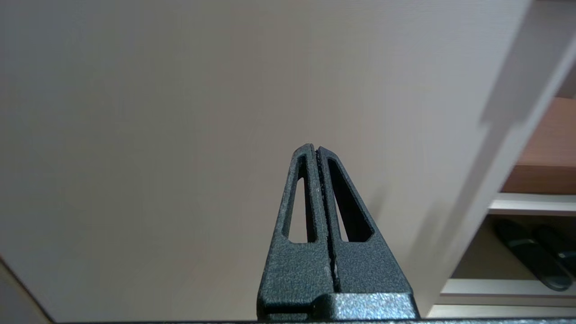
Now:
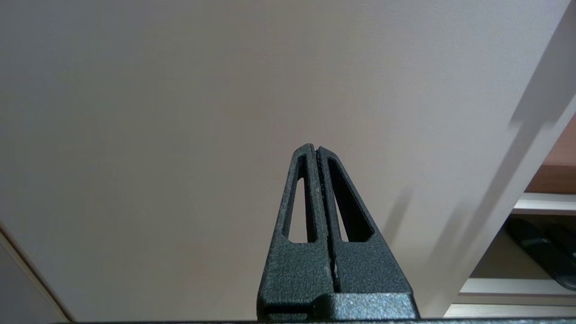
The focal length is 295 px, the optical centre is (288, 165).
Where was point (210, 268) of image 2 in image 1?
[189, 268]
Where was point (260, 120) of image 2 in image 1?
[230, 119]
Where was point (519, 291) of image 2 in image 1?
[504, 292]
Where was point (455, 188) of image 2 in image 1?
[429, 188]
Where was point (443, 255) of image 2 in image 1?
[422, 255]
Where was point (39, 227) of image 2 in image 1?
[15, 226]
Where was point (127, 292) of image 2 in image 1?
[107, 292]
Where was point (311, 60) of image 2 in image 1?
[278, 59]
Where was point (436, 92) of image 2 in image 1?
[404, 91]
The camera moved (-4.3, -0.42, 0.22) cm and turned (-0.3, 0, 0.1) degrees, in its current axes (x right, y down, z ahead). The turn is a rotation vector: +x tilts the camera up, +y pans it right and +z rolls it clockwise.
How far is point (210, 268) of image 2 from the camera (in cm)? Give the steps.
Same point in image 1: (189, 268)
Lens distortion: small
Corrected for the turn = (189, 268) rotated by (0.3, 0, -0.1) degrees = (189, 266)
Disparity in x = 189 - 210 = -21 px
Pixels from centre = 189 - 288 = -99 px
Depth = (focal length × move right - pixels from centre × move ahead) / disparity = (295 × (-4.3) - (-99) × 0.22) / (-21) = (-1268.5 - (-21.78)) / (-21) = -1246.72 / (-21) = 59.4 cm
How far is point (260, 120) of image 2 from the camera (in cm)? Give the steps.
Same point in image 1: (230, 119)
Lens distortion: small
Corrected for the turn = (230, 119) rotated by (0.3, 0, -0.1) degrees = (230, 118)
Disparity in x = 230 - 260 = -30 px
Pixels from centre = 230 - 288 = -58 px
Depth = (focal length × move right - pixels from centre × move ahead) / disparity = (295 × (-4.3) - (-58) × 0.22) / (-30) = (-1268.5 - (-12.76)) / (-30) = -1255.74 / (-30) = 41.9 cm
